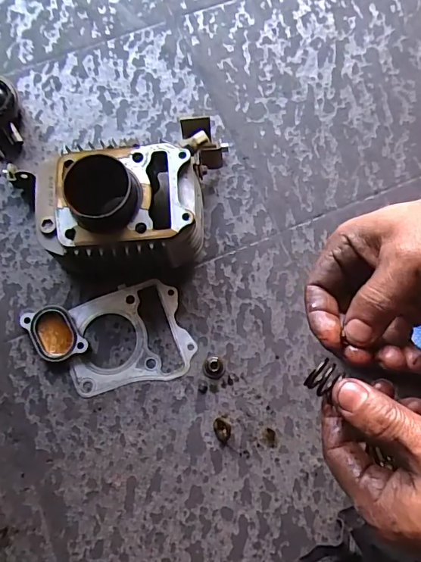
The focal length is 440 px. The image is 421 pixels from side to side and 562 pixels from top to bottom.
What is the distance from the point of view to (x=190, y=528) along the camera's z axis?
0.383 metres

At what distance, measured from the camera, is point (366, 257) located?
0.901ft

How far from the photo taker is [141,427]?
40.5cm

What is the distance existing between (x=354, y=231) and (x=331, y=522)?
0.864ft

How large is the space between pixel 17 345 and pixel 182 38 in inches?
15.34

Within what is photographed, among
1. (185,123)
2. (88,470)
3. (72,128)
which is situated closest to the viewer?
(88,470)

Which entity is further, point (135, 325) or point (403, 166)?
point (403, 166)

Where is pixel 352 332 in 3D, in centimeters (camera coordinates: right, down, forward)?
(8.4, 3.1, 26.2)

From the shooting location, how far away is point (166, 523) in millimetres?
384

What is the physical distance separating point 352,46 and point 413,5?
0.097 metres

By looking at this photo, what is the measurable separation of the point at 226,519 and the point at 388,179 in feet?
1.223

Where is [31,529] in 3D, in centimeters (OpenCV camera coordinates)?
(-15.5, 21.5, 38.1)

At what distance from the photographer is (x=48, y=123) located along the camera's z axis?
48.7 cm

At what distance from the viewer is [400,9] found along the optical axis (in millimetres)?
528

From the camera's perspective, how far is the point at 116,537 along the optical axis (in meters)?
0.380

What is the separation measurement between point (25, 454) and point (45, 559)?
0.087 m

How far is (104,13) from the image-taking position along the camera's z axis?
20.84 inches

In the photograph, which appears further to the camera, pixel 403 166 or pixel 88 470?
pixel 403 166

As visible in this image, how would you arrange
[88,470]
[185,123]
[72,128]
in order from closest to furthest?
[88,470], [185,123], [72,128]

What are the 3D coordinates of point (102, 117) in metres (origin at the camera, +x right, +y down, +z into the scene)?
(-0.120, -0.181, 0.490)

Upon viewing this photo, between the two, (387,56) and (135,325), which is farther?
(387,56)

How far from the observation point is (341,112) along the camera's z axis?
493mm

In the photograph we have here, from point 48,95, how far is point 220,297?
0.302 m
